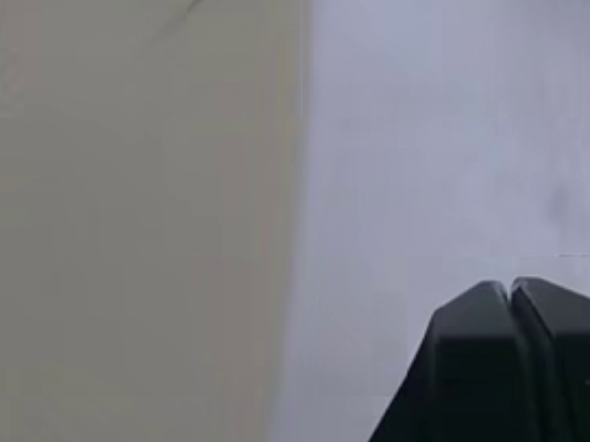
From the camera, how far is the spot at pixel column 340, row 223? Tell me briefly. Somewhere near 0.139 m.
What's the distance from my viewpoint to the spot at pixel column 66, row 123? Tell me briefly. It's roughly 0.161 m from the lens.
What's the camera depth reading for the spot at pixel column 345, row 301? Tell me briefly. 0.133 m or so.
Depth to the spot at pixel column 327, row 197, please. Tell me briefly. Somewhere near 0.142 m.
I'd like to know the distance between the spot at pixel column 340, row 223 and the spot at pixel column 66, row 123. Tell me briefly. Just about 0.055 m.
From where this photo was taken, how far away is the spot at pixel column 510, row 70? Tell me briefly. Looks like 0.145 m.
In this picture, how far from the camera is the spot at pixel column 251, row 234? Tell me briefly. Its depth is about 0.143 m.
Camera distance of the spot at pixel column 181, row 430? Tell me briefly. The depth is 0.129 m.
